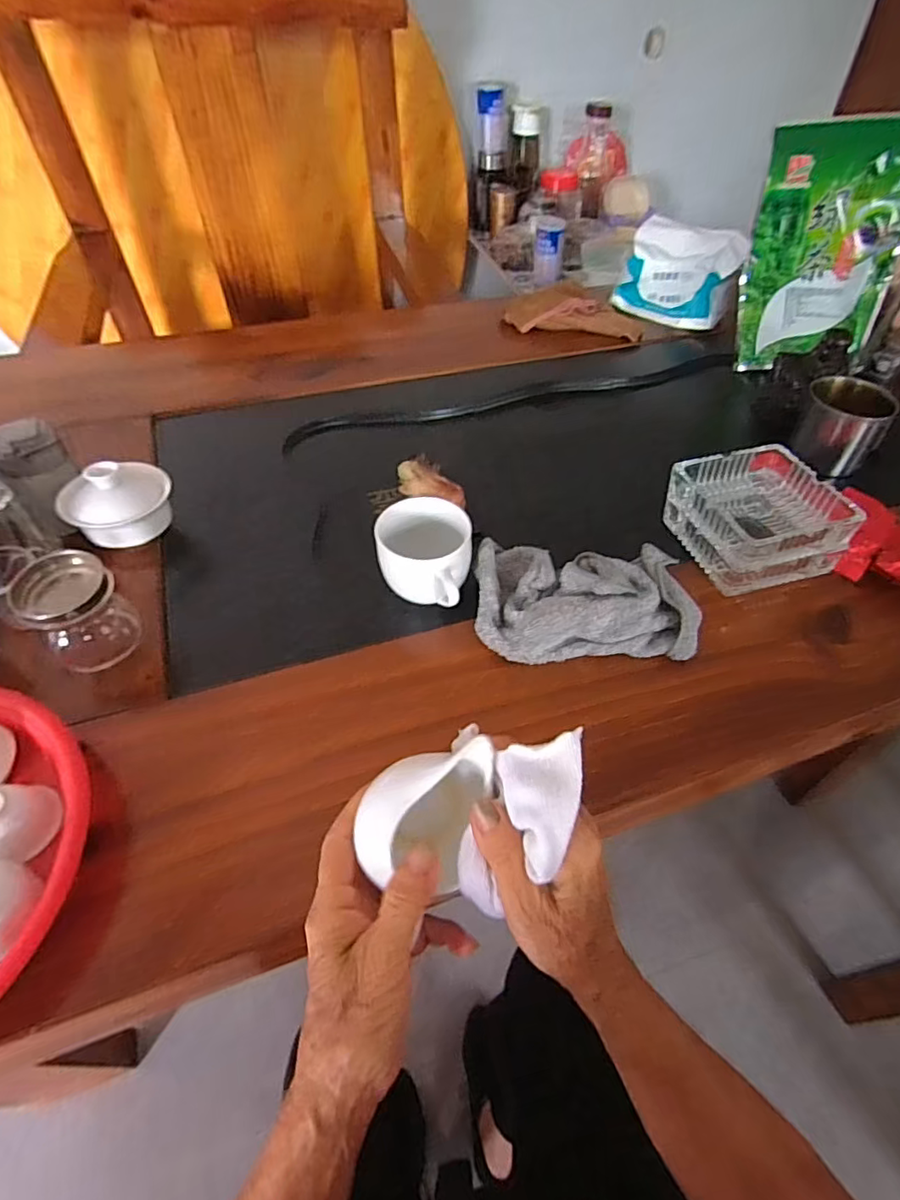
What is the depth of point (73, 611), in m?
0.40
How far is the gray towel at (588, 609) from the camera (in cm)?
47.7
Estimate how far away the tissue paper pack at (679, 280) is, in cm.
83.1
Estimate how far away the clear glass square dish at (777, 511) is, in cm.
52.6
